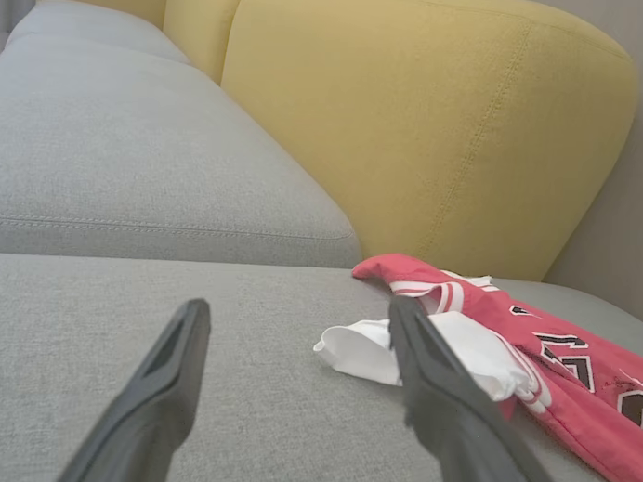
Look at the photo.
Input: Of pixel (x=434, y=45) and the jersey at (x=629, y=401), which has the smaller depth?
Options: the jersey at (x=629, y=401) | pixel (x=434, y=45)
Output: the jersey at (x=629, y=401)
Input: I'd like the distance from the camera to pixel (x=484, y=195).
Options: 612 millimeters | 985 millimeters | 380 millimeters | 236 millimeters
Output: 612 millimeters
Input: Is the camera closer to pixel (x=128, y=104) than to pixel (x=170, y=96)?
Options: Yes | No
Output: Yes
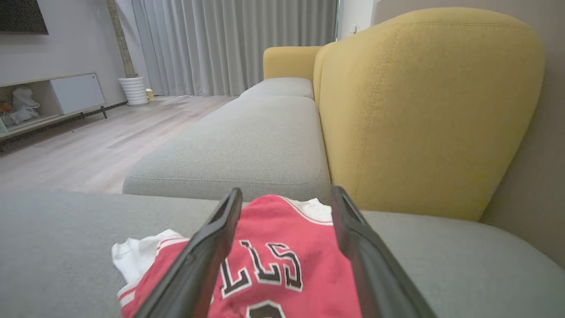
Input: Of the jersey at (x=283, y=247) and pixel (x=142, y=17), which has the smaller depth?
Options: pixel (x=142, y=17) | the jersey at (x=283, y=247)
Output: the jersey at (x=283, y=247)
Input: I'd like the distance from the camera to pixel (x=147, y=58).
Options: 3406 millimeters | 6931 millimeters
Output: 3406 millimeters
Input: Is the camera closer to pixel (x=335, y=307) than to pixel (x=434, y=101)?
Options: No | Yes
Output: Yes
